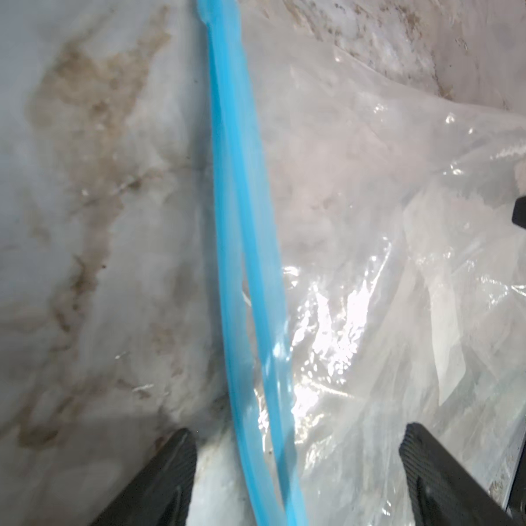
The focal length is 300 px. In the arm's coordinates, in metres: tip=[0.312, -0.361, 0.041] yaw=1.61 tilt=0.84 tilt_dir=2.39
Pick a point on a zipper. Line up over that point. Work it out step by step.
Zipper: pixel (243, 228)
Spot straight below the gripper: (253, 422)
Gap right in the picture ≈ -0.007 m
Gap up in the picture ≈ 0.069 m
Picture right, in the arm's axes = (cos(yaw), sin(yaw)) = (cos(1.61), sin(1.61)) = (-0.039, 0.999)
Picture up, in the arm's axes = (-sin(yaw), cos(yaw)) = (-0.999, -0.039)
Move = gap right · picture right + gap up · picture up = -0.007 · (-0.039, 0.999) + 0.069 · (-0.999, -0.039) = (-0.069, -0.010) m
New position = tip + move = (0.312, -0.361) + (-0.069, -0.010) = (0.243, -0.371) m
Distance to move = √((-0.069)² + (-0.010)²) = 0.070 m
Lined up before the move (within 0.02 m)? 0.070 ≥ 0.02, so no
